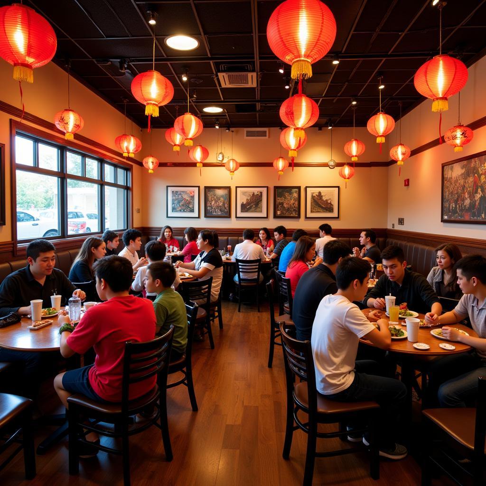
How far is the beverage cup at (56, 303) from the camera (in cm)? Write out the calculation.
Endpoints: (57, 295), (57, 311)
True size ≈ 13.0 cm
Apparent size = 311 − 295 = 16 px
Focal length ≈ 340 px
Depth = focal length × true size ÷ apparent size = 340 × 13.0 ÷ 16 = 276.2 cm
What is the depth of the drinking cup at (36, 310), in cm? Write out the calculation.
Endpoints: (36, 299), (35, 322)
True size ≈ 16.0 cm
Apparent size = √((36 − 35)² + (322 − 299)²) = 23 px
Depth = focal length × true size ÷ apparent size = 340 × 16.0 ÷ 23 = 236.5 cm
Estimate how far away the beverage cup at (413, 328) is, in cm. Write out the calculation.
Endpoints: (412, 317), (415, 342)
True size ≈ 16.4 cm
Apparent size = √((415 − 412)² + (342 − 317)²) = 25 px
Depth = focal length × true size ÷ apparent size = 340 × 16.4 ÷ 25 = 223.0 cm
